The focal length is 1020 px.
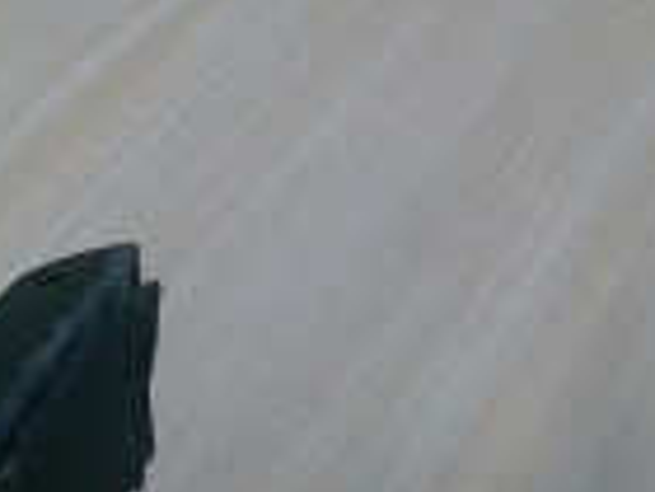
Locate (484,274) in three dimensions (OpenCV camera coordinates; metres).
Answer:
(0.025, 0.004, 0.160)

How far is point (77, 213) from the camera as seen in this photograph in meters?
0.165

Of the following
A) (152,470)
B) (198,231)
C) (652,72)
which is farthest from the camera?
(652,72)

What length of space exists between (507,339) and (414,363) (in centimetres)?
1.5

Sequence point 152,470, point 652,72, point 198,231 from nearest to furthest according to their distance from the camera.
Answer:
point 152,470 < point 198,231 < point 652,72

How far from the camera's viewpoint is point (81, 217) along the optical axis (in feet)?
0.538

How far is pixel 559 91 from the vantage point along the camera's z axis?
18.5 cm

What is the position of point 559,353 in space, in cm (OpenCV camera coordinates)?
(3.5, 1.6, 15.2)

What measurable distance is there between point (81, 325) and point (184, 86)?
0.351 ft

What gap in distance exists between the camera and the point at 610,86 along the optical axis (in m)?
0.186

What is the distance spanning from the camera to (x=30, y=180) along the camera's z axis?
168mm

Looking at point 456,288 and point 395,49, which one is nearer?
point 456,288

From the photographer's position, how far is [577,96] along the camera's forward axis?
184 mm

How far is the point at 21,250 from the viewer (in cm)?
16.0

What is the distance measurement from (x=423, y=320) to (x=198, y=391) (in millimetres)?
35

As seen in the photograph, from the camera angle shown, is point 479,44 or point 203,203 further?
point 479,44

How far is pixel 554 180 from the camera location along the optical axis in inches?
6.78

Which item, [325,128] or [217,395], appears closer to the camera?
[217,395]

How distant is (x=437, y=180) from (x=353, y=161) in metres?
0.015

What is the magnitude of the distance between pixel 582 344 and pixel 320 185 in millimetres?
50

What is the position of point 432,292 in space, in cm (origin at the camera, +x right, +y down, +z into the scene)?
(1.7, 0.7, 15.8)

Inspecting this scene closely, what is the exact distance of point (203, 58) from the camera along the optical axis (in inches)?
7.35
